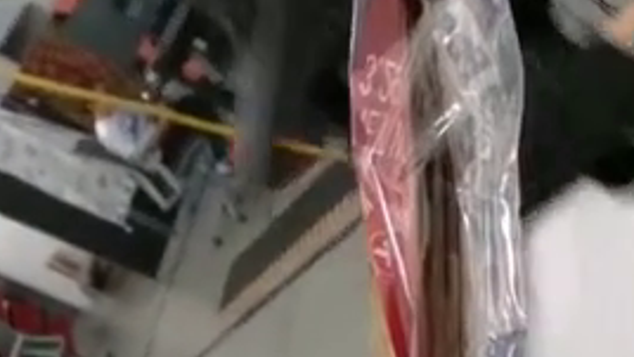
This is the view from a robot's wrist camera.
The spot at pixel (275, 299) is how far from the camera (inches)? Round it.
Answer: Maybe 153 inches.
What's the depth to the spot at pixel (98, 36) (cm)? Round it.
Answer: Looks like 434 centimeters.
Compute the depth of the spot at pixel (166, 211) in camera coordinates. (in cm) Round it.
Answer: I'd say 471 centimeters.
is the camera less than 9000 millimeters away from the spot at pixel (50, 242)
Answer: yes
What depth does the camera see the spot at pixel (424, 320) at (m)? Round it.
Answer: It's 0.09 meters away.
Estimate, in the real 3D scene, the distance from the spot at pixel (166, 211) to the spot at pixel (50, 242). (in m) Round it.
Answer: Looks like 0.68 meters.
